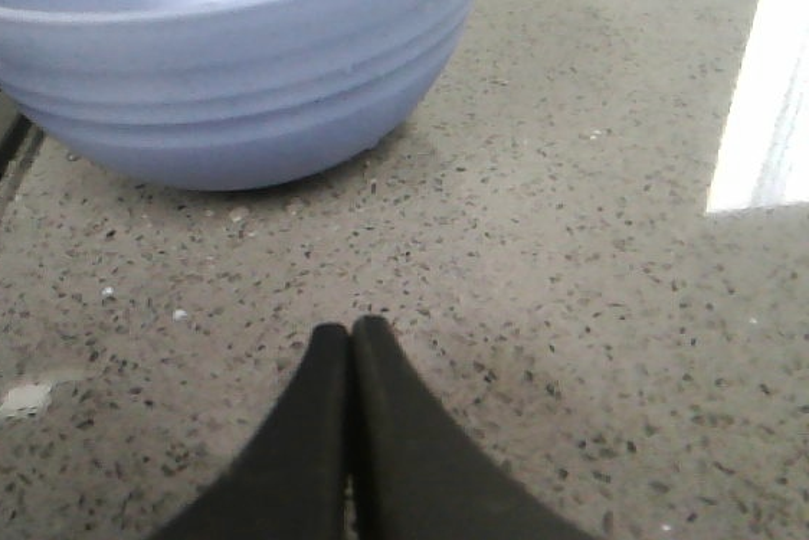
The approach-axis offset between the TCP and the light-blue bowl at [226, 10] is 4 centimeters.
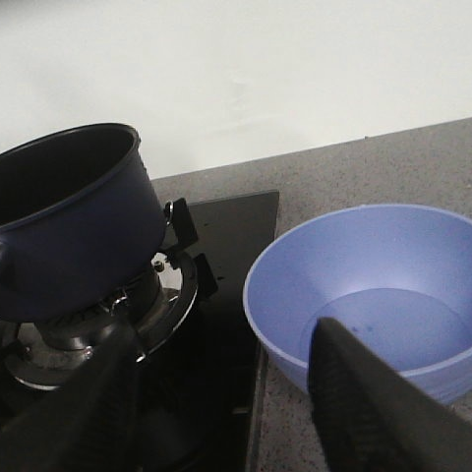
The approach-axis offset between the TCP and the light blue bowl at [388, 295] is 19 centimeters.
